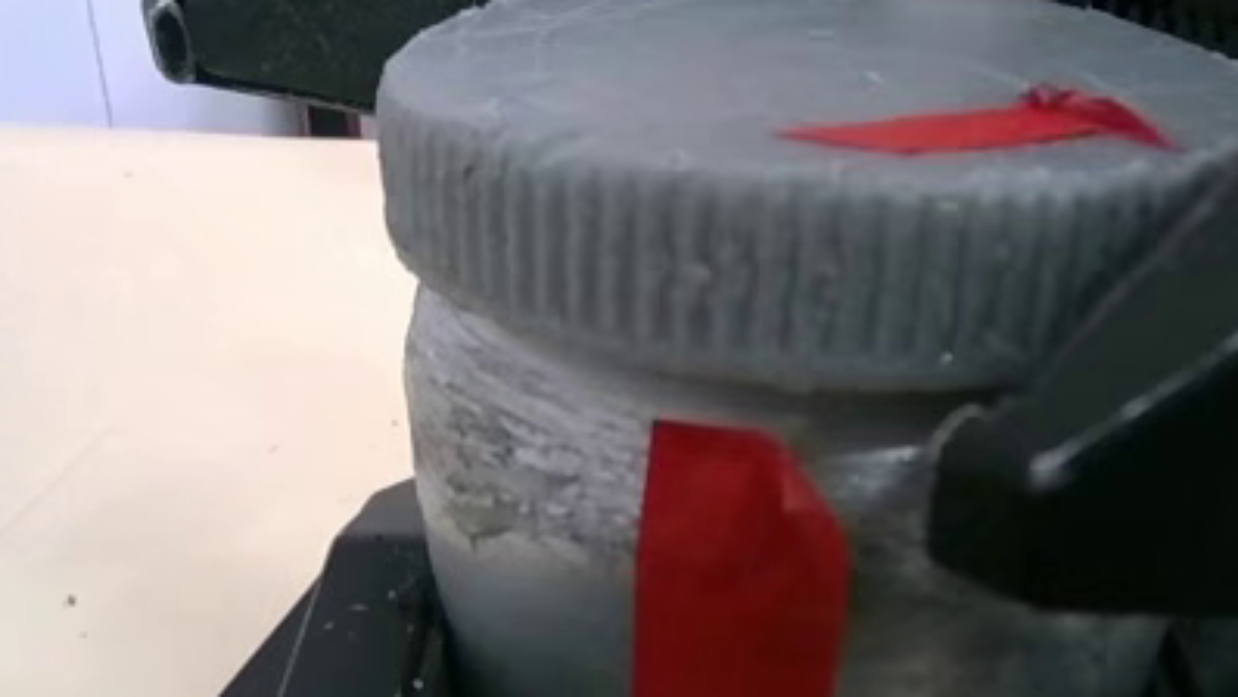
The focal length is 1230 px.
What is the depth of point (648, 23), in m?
0.073
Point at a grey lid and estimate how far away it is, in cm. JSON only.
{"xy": [592, 185], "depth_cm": 5.4}
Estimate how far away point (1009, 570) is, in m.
0.049
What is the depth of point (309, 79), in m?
0.097
